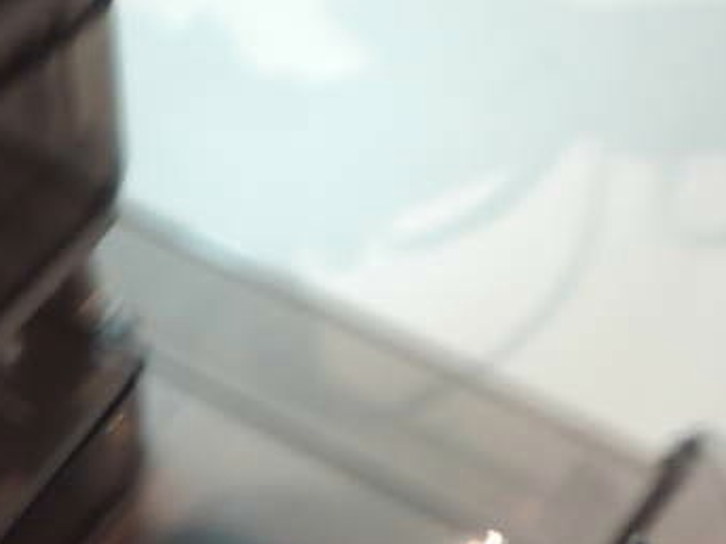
- Determine the additional camera distance of the tray wall at (402, 399) over the point at (47, 24). Measure in millimetres. Roughly is fine. Just the number.
= 123
- How far off is the point at (199, 401) from whoever took this picture in millimetres? Roughly is fine. Just the number.
= 262
- From where this photo was taken, how far away is the point at (412, 192) in millimetres? Roughly is fine. Just the number.
= 314
- Tell me the distance from the viewpoint to the point at (359, 203). Measure in millimetres. Roughly is fine. Just the number.
= 310
- Camera-to-point at (602, 378) range in millimetres? Roughly is fine. Just the number.
= 277
- Give me the range from the camera to the point at (558, 448). Measure in millimetres. Roughly is fine. Just the number.
= 262
- What's the z-distance of the point at (243, 131) from the camera in millimetres? Roughly is fine. Just the number.
= 326
